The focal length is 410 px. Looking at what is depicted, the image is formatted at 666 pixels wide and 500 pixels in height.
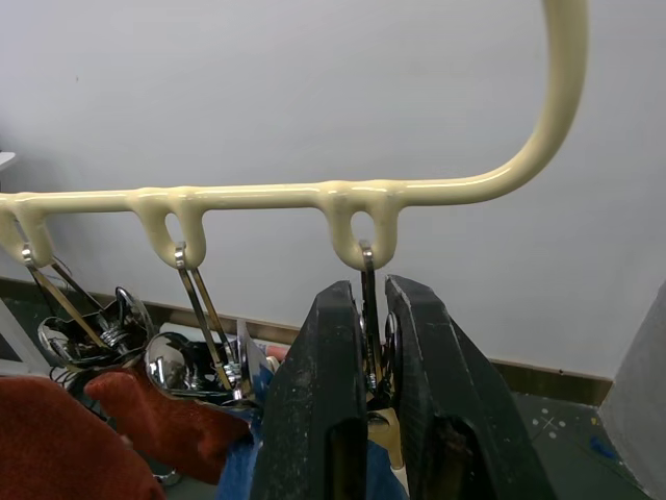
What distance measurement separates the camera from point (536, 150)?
92mm

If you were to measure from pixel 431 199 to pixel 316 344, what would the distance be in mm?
47

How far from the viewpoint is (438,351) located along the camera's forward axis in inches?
2.76

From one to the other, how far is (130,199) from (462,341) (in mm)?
92

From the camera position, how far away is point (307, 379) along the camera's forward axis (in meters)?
0.065

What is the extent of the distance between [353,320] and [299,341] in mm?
11

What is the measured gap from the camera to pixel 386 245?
0.102m

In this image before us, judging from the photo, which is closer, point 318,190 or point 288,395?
point 288,395

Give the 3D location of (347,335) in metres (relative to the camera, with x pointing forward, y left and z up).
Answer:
(0.073, -0.003, -0.016)

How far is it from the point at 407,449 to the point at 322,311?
29 millimetres

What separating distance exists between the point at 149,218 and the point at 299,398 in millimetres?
73

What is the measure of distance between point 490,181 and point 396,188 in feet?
0.071

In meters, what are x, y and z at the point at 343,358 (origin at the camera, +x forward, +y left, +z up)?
(0.068, -0.002, -0.019)

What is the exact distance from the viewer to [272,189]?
10.2 centimetres

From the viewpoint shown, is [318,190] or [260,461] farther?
[318,190]

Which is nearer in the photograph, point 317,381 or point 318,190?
point 317,381

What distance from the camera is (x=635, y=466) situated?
807mm

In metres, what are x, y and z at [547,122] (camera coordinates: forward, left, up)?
(0.084, -0.045, 0.025)

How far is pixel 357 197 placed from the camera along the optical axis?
9.7 cm

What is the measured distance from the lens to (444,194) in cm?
9.7

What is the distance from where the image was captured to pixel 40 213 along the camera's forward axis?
12.1 centimetres
